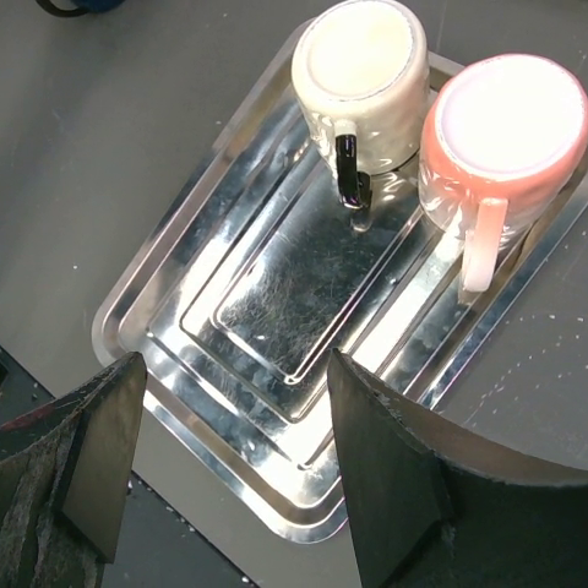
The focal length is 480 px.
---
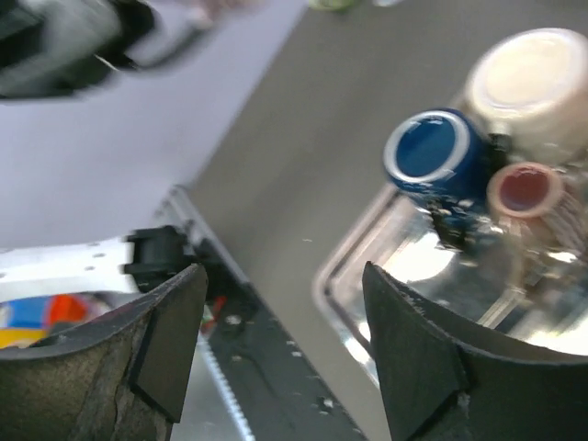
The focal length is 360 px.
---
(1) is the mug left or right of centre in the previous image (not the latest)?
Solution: right
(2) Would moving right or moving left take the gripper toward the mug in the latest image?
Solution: right
